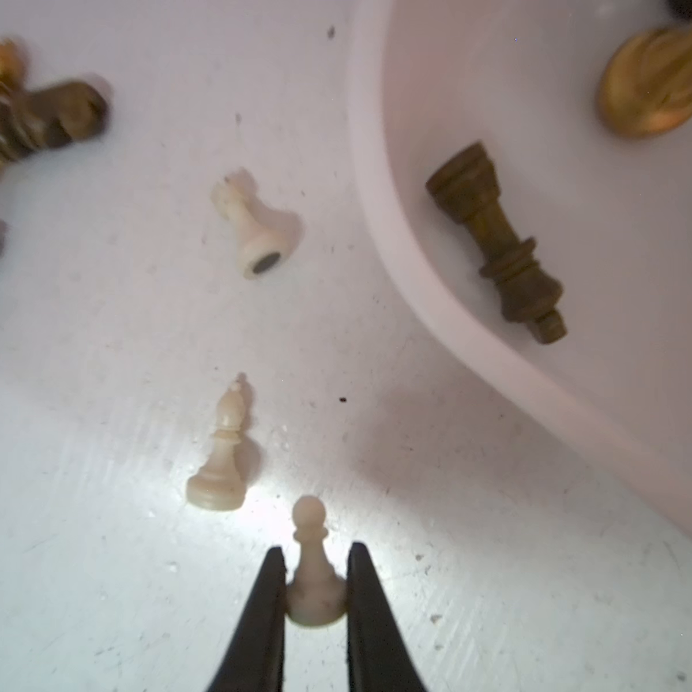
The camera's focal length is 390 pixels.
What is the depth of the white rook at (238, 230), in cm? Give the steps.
Real size ≈ 2.7 cm
Edge pixels: (214, 206), (274, 266)
Size in pixels = √((274 - 214)² + (266 - 206)²) = 85 px
Distance = focal length · real size / size in pixels = 390 · 2.7 / 85 = 12.4 cm
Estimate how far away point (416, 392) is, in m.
0.129
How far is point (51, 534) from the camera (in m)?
0.150
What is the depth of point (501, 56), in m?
0.117
